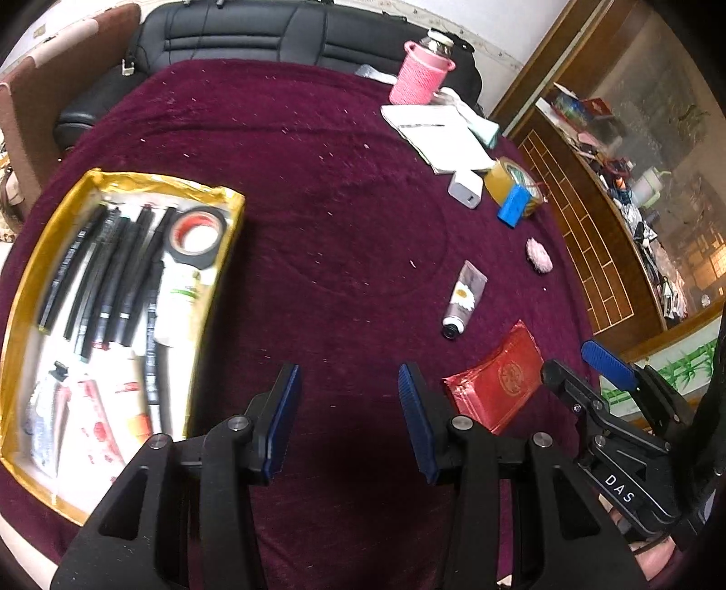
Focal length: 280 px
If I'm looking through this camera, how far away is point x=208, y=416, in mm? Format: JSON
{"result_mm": 173}
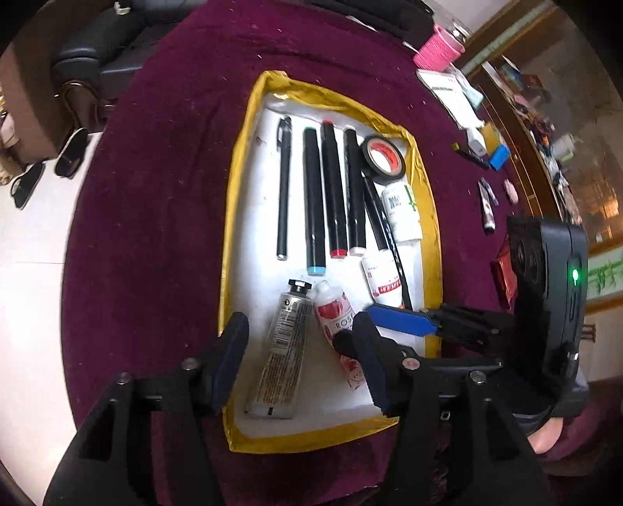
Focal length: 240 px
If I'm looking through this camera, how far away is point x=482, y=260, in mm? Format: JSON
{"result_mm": 297}
